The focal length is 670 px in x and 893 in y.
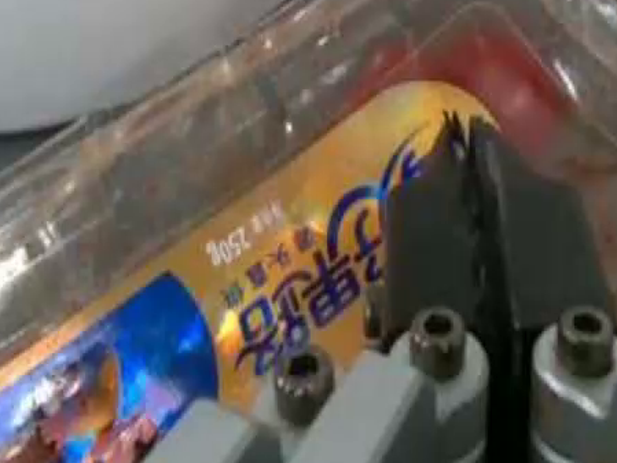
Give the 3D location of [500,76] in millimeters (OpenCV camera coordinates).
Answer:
(49, -30, 166)

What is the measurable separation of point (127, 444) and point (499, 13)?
0.397 feet

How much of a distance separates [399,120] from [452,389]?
0.266 feet

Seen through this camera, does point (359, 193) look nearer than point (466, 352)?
No

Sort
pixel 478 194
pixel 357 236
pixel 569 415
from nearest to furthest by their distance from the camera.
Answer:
1. pixel 569 415
2. pixel 478 194
3. pixel 357 236

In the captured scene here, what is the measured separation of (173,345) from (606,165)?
9.9 centimetres

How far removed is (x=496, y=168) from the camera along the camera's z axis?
0.388 ft

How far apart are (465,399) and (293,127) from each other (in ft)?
0.318

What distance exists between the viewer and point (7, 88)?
7.57 inches

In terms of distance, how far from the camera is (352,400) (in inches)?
3.09

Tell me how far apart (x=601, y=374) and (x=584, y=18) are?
0.340 ft

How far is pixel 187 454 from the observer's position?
7.6cm

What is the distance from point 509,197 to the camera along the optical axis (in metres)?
0.112

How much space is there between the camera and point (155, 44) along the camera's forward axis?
0.192 m

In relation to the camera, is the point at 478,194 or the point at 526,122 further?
the point at 526,122

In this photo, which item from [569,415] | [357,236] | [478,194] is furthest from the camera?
[357,236]

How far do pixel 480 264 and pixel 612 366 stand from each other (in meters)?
0.027

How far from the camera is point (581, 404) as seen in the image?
83mm

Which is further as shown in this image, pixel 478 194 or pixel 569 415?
pixel 478 194

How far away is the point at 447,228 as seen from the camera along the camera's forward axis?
115 mm

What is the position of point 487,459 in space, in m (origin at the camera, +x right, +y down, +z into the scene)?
(0.028, 0.026, 0.102)

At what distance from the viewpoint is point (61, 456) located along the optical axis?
5.61 inches

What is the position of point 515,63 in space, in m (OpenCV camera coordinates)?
(0.054, -0.033, 0.166)
